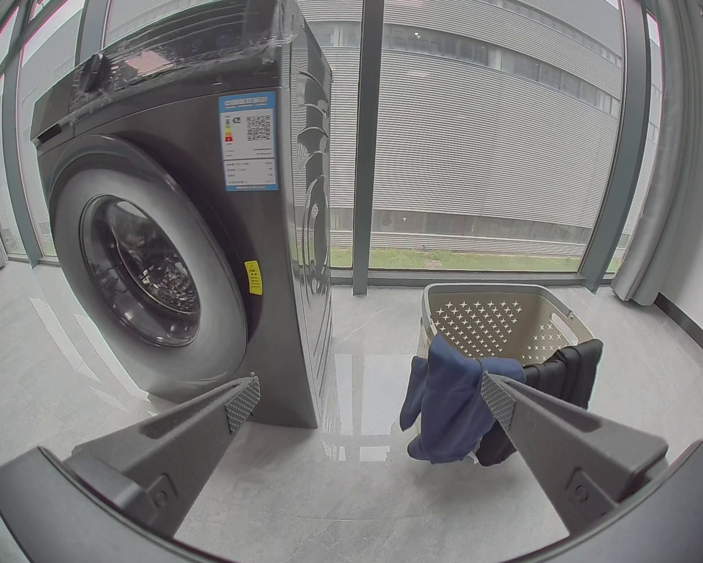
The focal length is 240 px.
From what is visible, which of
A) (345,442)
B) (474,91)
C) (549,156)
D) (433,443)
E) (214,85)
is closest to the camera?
(214,85)

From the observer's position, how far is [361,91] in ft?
2.180

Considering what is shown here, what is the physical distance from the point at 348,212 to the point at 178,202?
84.5 centimetres

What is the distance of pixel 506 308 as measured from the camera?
1.898 feet

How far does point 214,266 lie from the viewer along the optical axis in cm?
27.5

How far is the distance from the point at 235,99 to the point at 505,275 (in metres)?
1.402

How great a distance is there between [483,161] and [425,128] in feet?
1.020

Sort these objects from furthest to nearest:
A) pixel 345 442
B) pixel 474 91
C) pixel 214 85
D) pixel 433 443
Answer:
pixel 474 91 → pixel 345 442 → pixel 433 443 → pixel 214 85

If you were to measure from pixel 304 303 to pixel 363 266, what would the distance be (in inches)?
25.92

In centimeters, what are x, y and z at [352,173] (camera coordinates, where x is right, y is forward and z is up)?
(0.2, 92.6, 43.8)

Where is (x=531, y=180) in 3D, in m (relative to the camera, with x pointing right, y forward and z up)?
(0.886, 0.937, 0.485)

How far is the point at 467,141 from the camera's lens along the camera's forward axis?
2.849 ft

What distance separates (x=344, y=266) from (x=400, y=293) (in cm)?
30.4

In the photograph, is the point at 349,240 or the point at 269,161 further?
the point at 349,240

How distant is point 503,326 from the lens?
24.04 inches

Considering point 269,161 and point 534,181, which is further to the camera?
point 534,181

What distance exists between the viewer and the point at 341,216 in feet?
3.428

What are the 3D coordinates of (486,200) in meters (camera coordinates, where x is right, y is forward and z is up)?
(0.643, 1.011, 0.380)

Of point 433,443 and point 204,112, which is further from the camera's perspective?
point 433,443

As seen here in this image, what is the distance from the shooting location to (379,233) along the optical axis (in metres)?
1.123

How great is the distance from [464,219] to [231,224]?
3.524 ft

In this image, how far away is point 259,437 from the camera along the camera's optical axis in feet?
1.831

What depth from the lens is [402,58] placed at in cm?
69.8
